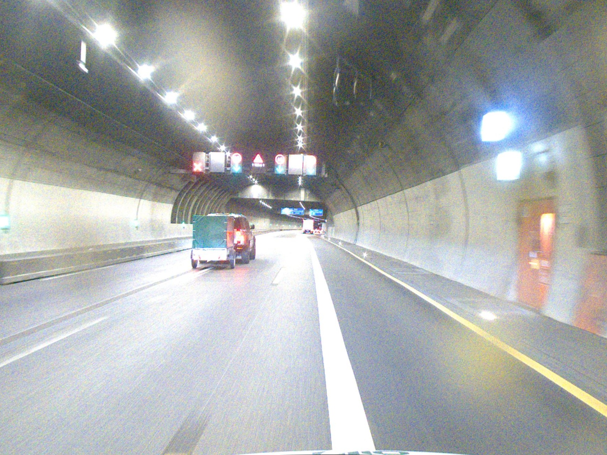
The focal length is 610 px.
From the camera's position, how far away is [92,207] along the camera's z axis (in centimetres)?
3596

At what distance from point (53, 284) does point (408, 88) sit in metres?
10.5

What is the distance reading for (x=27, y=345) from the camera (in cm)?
781

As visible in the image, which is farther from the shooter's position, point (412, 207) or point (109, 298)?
point (412, 207)

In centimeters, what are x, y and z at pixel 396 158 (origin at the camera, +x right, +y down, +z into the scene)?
(383, -271, 2498)

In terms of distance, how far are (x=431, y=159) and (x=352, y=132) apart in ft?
34.1

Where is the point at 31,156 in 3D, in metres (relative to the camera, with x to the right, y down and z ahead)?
(-11.51, -2.86, 26.42)

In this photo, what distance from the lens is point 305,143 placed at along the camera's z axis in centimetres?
4483

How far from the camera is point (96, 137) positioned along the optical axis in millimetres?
30884

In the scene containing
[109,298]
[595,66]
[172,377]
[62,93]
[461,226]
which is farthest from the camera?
[62,93]

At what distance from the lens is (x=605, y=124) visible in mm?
8572

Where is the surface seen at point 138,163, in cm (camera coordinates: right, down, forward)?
(-1065, -391, 4006)

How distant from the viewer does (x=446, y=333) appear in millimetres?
8588

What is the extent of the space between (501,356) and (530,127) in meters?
5.43

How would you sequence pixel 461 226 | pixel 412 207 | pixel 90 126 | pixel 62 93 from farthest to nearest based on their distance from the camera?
pixel 90 126, pixel 412 207, pixel 62 93, pixel 461 226

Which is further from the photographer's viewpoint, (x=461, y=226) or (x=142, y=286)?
(x=461, y=226)

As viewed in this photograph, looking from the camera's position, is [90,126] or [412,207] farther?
[90,126]

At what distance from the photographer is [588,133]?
8805 mm

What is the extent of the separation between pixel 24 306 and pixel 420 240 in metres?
15.9

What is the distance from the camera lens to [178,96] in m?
31.7

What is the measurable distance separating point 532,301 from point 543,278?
751 mm

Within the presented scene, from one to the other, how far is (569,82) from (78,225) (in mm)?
29755

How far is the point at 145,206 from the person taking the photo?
47.6 metres
